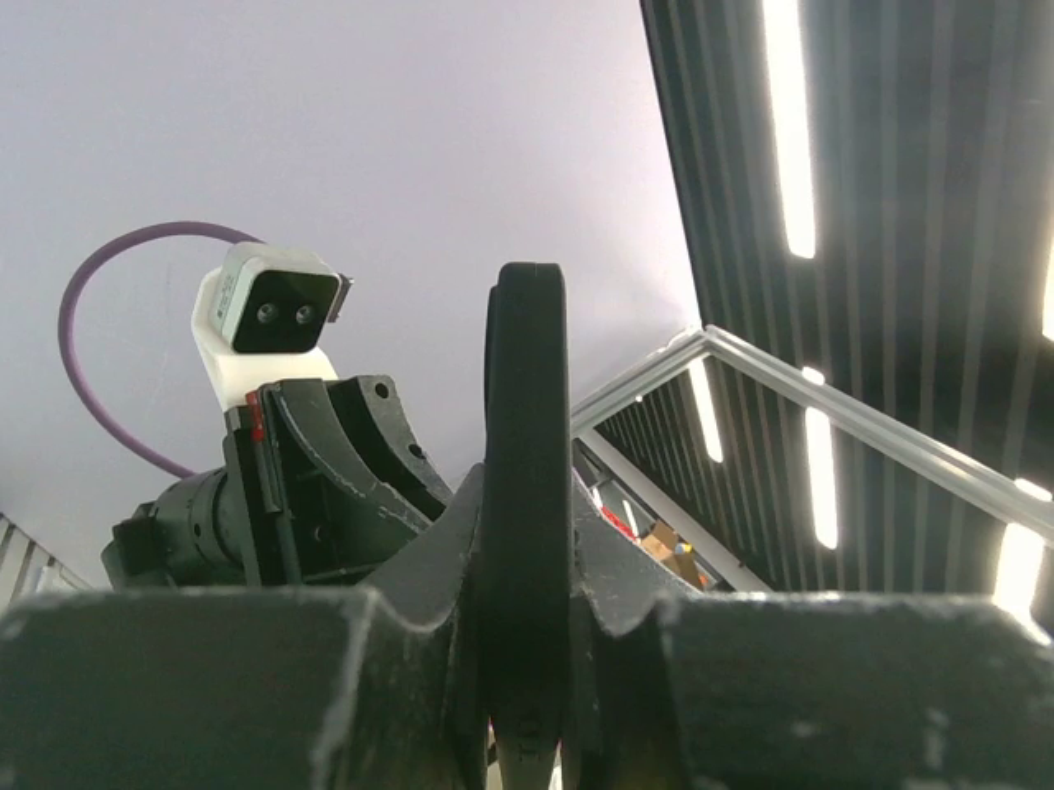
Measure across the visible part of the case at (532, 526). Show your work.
Physical size ≈ 1.2 cm
Edges: (481, 526), (570, 526)
Apparent size = 570 − 481 = 89 px
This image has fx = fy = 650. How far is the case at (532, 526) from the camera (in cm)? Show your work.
Distance = focal length × physical size / apparent size = 650 × 1.2 / 89 = 8.8 cm
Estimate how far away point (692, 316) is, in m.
1.039
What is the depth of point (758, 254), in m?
2.730
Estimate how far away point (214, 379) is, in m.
0.268
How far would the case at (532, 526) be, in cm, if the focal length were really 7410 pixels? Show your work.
Distance = focal length × physical size / apparent size = 7410 × 1.2 / 89 = 99.9 cm
